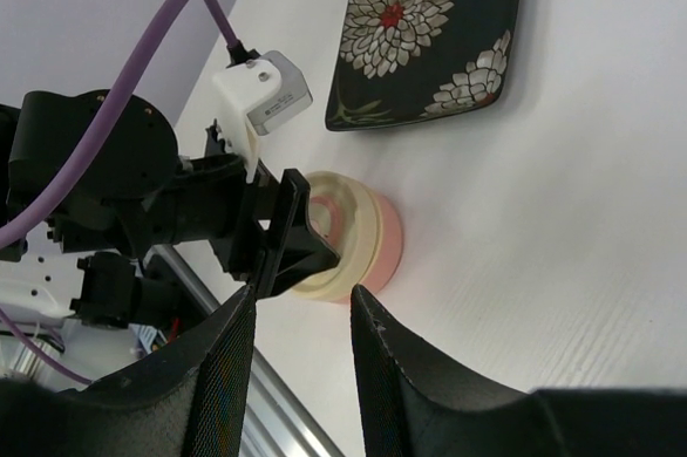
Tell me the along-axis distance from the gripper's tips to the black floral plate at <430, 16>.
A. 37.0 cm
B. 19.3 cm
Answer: A
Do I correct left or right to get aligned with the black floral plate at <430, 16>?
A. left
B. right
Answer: B
